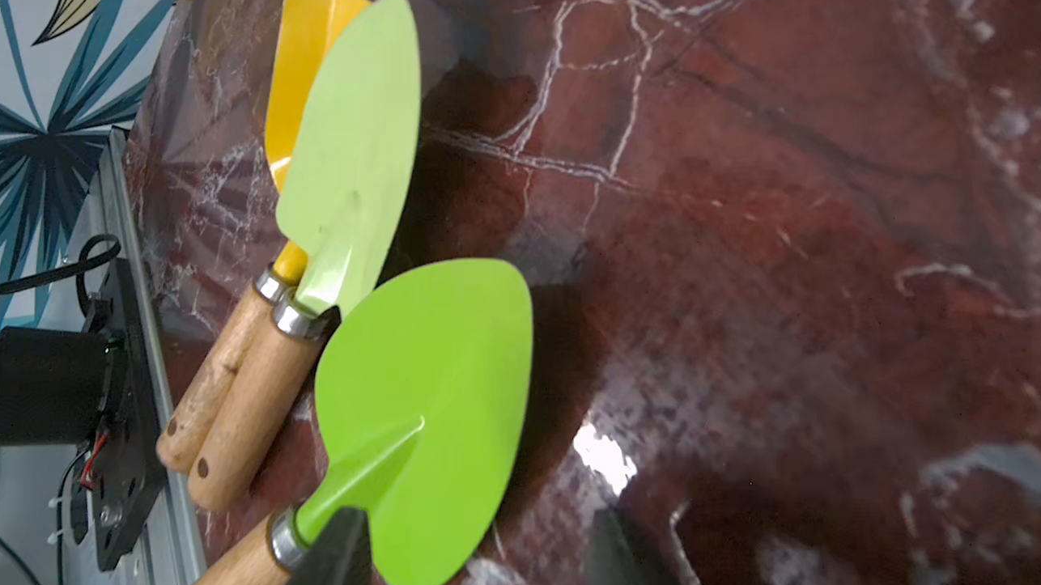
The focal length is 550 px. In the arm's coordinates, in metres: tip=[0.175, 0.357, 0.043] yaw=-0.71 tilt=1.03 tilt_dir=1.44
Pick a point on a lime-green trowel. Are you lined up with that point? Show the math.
Lime-green trowel: at (352, 159)
Spot straight below the gripper: (588, 515)
Offset right in the picture ≈ -0.073 m
Offset up in the picture ≈ 0.096 m
Picture right, in the arm's axes = (cos(yaw), sin(yaw)) = (cos(-0.71), sin(-0.71)) = (0.758, -0.652)
Picture up, in the arm's axes = (-sin(yaw), cos(yaw)) = (0.652, 0.758)
Move = offset right * picture right + offset up * picture up = -0.073 * (0.758, -0.652) + 0.096 * (0.652, 0.758) = (0.007, 0.120) m
Goal = tip + move = (0.175, 0.357) + (0.007, 0.120) = (0.182, 0.477) m
Length of the move = sqrt(0.007^2 + 0.120^2) = 0.120 m
Lined up (within 0.02 m)? 0.120 >= 0.02, so no
